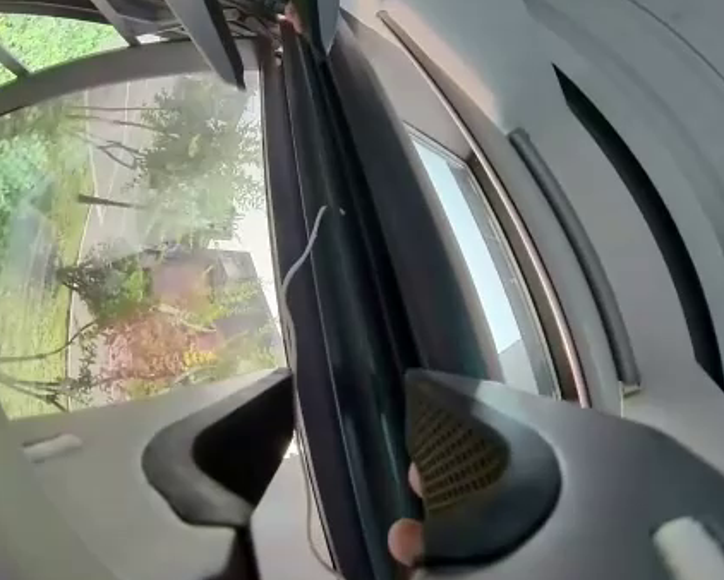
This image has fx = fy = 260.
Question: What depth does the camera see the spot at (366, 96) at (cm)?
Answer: approx. 17.2 centimetres

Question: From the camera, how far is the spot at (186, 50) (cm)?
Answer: approx. 22.5 centimetres

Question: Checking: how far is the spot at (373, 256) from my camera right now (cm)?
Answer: approx. 14.6 centimetres

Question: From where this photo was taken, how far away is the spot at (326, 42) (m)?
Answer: approx. 0.138 metres

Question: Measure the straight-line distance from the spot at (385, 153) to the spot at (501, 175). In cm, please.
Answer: approx. 11.0 centimetres

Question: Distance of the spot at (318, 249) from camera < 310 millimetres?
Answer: yes

